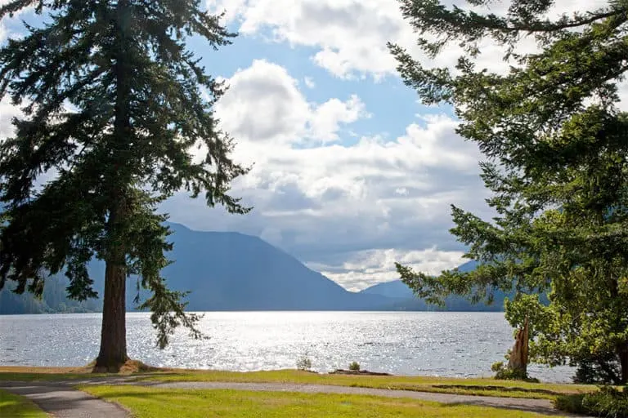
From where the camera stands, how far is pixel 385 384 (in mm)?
22141

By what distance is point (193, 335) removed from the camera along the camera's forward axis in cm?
3125

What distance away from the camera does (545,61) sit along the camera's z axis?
13.3 meters

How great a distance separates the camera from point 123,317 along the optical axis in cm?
2756

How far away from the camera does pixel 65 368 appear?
94.8 ft

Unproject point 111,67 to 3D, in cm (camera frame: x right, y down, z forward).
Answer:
(-1010, -708, 2766)

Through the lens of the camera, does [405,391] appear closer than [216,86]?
Yes

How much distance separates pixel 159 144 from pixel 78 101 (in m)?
5.48

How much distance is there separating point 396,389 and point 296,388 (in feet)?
12.6

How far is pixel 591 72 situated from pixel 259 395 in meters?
13.6

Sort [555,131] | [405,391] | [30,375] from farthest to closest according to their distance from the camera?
[30,375] → [405,391] → [555,131]

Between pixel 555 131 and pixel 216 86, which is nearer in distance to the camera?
pixel 555 131

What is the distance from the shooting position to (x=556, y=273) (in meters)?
13.4

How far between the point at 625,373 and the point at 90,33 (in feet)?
103

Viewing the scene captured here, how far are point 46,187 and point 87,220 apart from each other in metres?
3.63

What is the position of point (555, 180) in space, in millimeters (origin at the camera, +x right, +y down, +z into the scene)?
(6932, -833, 15891)

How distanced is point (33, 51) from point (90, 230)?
1001 cm

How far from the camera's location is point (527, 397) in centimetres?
2009

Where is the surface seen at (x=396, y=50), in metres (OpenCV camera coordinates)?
(2.37, -4.58, 15.96)

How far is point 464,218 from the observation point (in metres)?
14.0

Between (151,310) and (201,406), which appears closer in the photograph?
(201,406)

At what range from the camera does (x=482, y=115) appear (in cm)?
1442

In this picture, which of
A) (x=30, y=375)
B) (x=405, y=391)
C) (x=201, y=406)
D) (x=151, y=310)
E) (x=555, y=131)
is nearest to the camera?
(x=555, y=131)
